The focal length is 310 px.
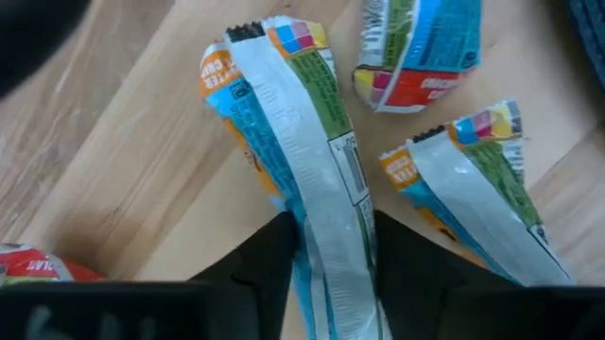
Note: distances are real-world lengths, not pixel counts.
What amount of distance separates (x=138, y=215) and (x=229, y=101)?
59 mm

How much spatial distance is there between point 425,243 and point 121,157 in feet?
0.341

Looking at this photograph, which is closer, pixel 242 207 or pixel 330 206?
pixel 330 206

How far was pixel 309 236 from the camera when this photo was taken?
9.5 cm

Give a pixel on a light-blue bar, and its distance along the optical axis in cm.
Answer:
(312, 161), 8.9 cm

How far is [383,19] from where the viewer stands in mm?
82

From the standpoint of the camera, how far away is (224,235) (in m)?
0.114

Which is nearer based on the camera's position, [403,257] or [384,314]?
[403,257]

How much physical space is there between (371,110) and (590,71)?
7.0 cm

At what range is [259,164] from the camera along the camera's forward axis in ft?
0.314

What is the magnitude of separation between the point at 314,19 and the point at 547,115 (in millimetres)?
84

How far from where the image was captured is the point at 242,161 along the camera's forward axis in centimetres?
10.8

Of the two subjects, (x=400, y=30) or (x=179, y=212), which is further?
(x=179, y=212)

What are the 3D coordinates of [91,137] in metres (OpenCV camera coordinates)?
(-0.076, -0.013, 0.107)

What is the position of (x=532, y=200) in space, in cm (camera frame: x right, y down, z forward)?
(8.1, 1.0, 10.8)

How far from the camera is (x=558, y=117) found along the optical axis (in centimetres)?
10.1

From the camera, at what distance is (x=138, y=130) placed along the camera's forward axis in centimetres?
10.6

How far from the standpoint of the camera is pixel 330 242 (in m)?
0.092
